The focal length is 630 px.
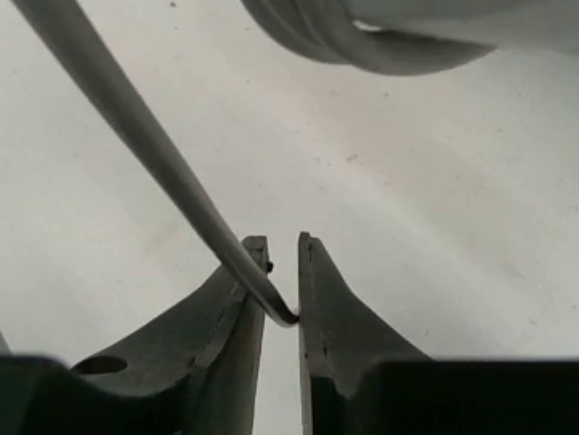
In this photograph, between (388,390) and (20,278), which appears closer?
(388,390)

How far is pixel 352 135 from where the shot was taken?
0.348m

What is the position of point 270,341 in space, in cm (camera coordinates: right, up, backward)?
(-0.9, -5.8, -30.2)

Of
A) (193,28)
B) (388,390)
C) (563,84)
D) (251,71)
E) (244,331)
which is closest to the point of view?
(388,390)

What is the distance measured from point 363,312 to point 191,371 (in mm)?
34

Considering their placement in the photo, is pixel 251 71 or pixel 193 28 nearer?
pixel 251 71

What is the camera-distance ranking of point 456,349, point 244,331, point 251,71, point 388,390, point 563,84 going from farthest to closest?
point 251,71
point 563,84
point 456,349
point 244,331
point 388,390

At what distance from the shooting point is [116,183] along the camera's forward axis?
0.378 m

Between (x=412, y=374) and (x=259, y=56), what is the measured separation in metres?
0.381

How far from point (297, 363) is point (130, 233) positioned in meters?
0.127

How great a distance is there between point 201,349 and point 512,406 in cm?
5.6

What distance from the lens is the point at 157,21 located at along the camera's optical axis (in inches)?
17.40

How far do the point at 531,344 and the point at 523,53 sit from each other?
16.5cm

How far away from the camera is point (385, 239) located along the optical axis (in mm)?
311

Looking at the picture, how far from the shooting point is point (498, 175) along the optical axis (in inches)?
12.23

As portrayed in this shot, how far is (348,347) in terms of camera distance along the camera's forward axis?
0.274 feet

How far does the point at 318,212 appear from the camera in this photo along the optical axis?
0.329m

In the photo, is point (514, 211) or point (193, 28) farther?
point (193, 28)

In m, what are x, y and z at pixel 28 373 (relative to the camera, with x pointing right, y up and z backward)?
(-0.015, -0.009, -0.037)

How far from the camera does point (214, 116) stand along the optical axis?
38.3 centimetres

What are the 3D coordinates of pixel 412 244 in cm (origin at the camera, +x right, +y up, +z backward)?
(6.0, -1.3, -30.6)

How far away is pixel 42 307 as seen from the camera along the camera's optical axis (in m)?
0.349

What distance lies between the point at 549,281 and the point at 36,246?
28.0cm
